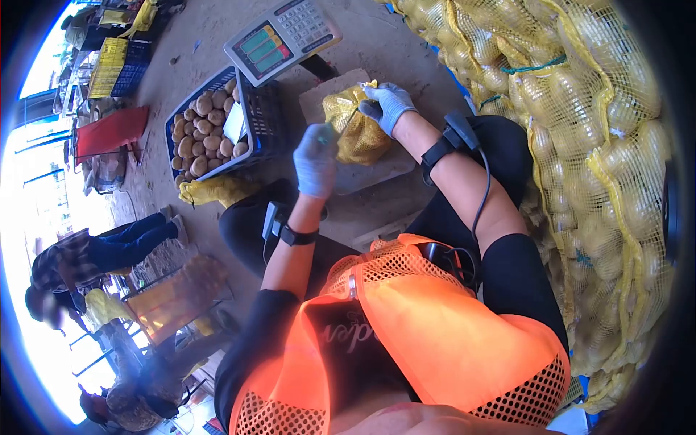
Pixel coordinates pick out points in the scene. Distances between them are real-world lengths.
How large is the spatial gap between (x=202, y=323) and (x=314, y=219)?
1669 mm

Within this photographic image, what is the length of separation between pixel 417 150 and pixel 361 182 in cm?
41.4

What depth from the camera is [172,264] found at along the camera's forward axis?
1.431 meters

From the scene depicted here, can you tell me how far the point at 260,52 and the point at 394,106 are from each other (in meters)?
0.356

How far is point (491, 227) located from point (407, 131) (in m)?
0.193

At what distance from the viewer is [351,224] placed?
0.895 metres

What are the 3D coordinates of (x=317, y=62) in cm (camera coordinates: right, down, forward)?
(-6.6, -42.8, 54.0)

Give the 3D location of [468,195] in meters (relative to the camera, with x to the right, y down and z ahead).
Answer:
(0.185, -0.021, 0.284)

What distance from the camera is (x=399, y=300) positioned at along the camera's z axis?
0.223m

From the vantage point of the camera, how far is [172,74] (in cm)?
100.4

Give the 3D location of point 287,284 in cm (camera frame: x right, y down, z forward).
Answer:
(-9.4, 13.1, 37.2)

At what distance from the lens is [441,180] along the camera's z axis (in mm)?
313

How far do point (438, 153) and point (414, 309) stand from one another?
216 mm

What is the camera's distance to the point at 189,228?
1.239 m

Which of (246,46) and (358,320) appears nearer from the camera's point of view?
(358,320)

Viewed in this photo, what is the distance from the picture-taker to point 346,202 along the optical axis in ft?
2.862

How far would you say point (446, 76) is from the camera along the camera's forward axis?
62.0cm

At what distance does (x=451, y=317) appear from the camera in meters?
0.175

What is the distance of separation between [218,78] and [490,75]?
82.3cm
